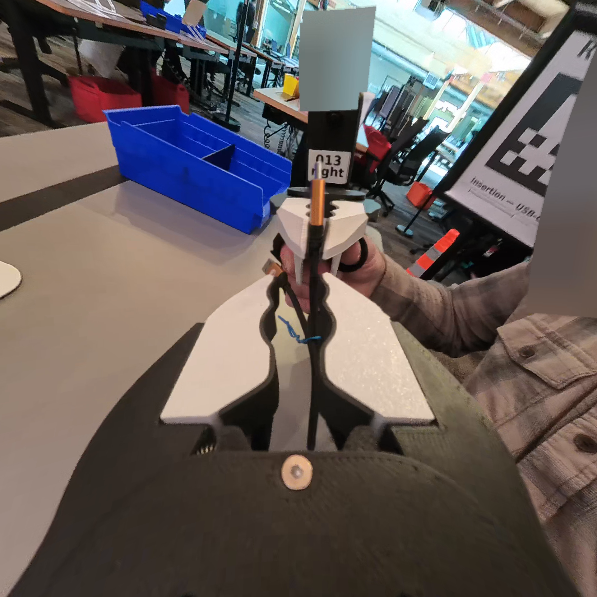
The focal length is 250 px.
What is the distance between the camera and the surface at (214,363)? 7.7 cm
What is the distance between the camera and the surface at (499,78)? 493.5 cm
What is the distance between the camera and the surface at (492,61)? 491.4 cm
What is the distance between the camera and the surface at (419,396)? 6.7 cm
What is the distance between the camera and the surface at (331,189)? 23.6 cm
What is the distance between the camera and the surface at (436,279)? 209.4 cm
